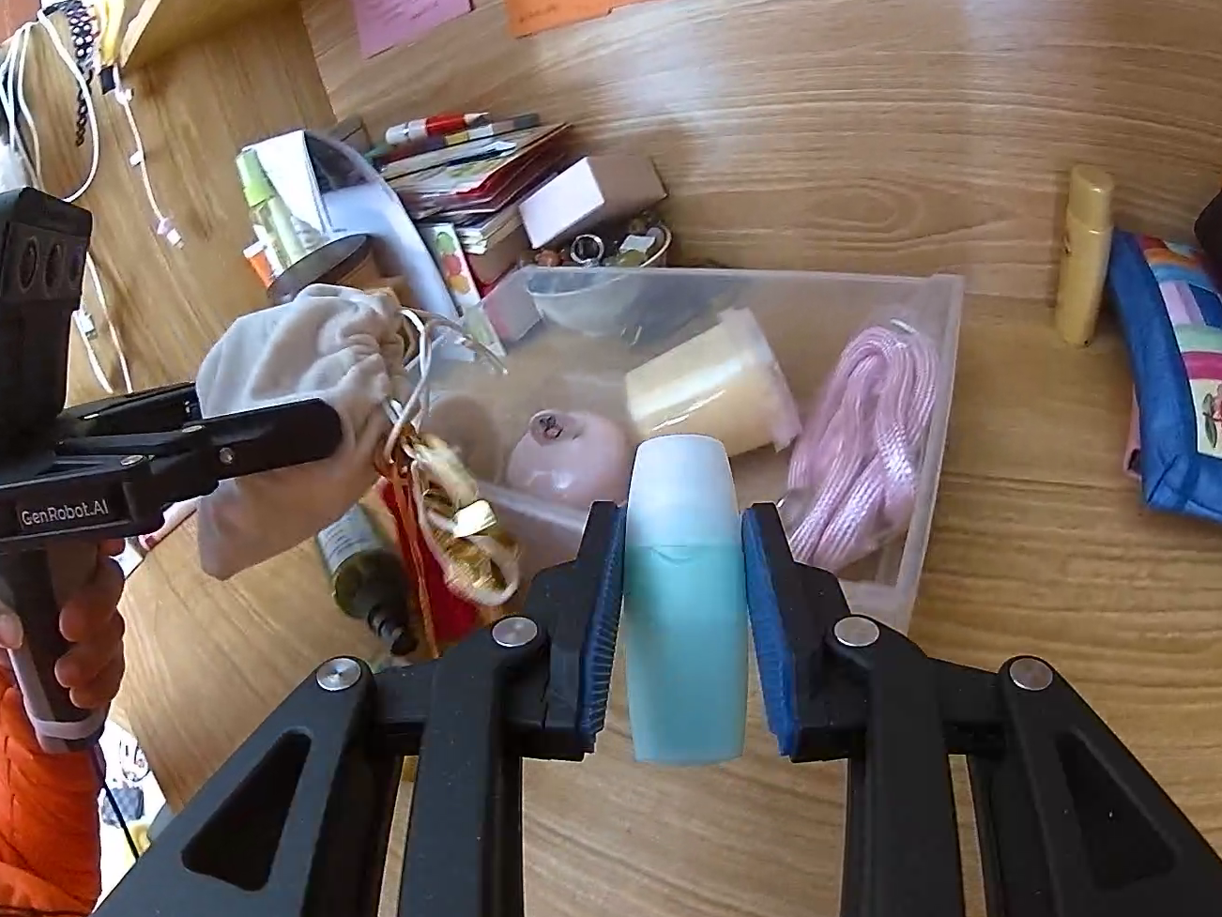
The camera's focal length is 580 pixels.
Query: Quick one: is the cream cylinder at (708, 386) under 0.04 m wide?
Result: No
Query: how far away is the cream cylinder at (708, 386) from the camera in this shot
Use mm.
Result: About 243 mm
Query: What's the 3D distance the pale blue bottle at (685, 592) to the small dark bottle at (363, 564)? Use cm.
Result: About 19.5 cm
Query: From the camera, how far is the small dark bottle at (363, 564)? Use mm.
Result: About 226 mm
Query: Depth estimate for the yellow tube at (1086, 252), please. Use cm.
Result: About 24.9 cm
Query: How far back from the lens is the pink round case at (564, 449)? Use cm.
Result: About 24.7 cm
